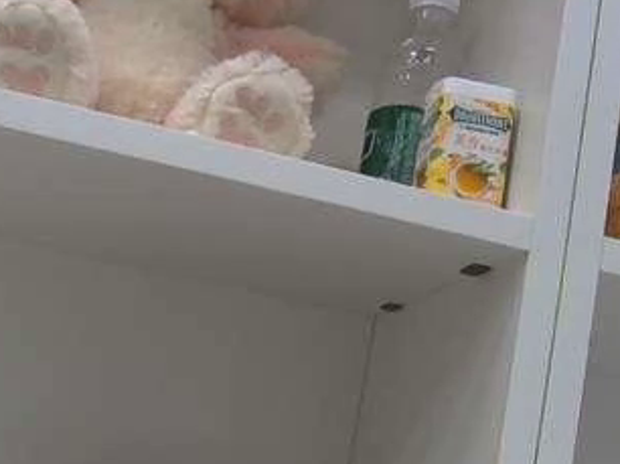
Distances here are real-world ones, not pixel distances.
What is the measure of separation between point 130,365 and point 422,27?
0.31 metres

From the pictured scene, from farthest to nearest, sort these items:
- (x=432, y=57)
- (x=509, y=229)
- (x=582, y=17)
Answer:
(x=432, y=57) > (x=582, y=17) > (x=509, y=229)

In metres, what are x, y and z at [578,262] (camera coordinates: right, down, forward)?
(0.131, 0.016, 0.409)

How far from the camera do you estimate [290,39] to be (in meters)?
0.54

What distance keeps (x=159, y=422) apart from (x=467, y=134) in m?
0.30

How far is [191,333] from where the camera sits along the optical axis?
58.8cm

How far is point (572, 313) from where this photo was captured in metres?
0.40

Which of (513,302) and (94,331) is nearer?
(513,302)

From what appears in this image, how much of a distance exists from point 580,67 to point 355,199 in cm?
14.3

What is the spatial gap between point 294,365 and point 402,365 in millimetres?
95

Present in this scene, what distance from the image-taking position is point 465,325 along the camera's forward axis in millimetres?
456

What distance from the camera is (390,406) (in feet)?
1.78

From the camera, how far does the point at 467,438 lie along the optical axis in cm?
41.3

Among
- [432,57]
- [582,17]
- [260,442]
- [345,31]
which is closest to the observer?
[582,17]

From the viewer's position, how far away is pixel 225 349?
591 mm

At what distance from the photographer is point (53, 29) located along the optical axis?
38.5 centimetres

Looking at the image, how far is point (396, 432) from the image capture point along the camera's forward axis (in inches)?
20.32

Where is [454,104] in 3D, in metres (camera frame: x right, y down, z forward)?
(0.077, -0.067, 0.451)

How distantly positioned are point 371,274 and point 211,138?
14.5cm

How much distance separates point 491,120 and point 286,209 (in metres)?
0.13

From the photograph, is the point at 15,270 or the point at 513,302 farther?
the point at 15,270

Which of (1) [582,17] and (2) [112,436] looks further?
(2) [112,436]

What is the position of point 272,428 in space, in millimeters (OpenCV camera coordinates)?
(-28, 148, 586)
